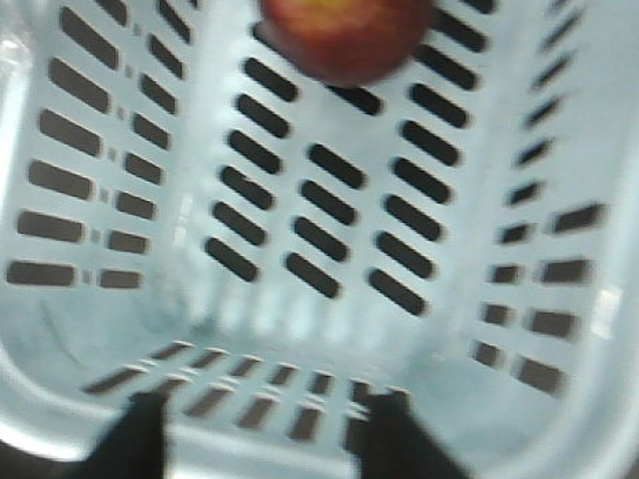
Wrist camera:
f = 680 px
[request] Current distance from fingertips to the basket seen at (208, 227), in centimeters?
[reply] 21.2
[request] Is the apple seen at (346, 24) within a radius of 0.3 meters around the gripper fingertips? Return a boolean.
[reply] true
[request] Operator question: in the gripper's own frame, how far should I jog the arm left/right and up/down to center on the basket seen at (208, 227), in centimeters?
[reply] left 2.4, then down 2.4
